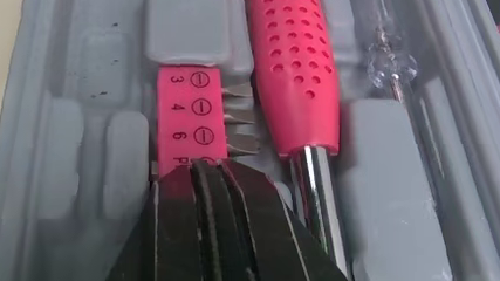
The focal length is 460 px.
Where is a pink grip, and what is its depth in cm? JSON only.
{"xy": [279, 21], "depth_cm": 12.4}
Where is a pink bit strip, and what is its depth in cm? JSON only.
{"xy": [187, 95], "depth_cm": 11.3}
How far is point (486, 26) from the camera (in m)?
0.132
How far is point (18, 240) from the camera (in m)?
0.095
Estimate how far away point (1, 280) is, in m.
0.090
